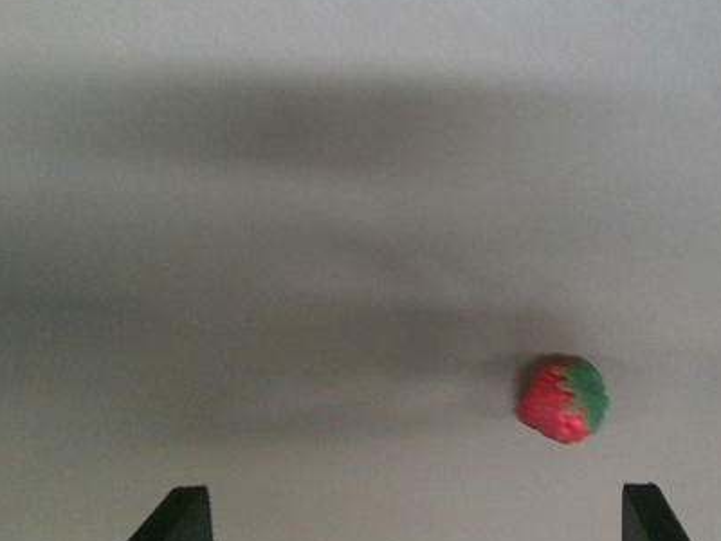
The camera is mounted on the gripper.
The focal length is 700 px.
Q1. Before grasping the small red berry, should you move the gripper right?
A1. yes

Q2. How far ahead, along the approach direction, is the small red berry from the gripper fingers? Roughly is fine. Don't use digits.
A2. ten centimetres

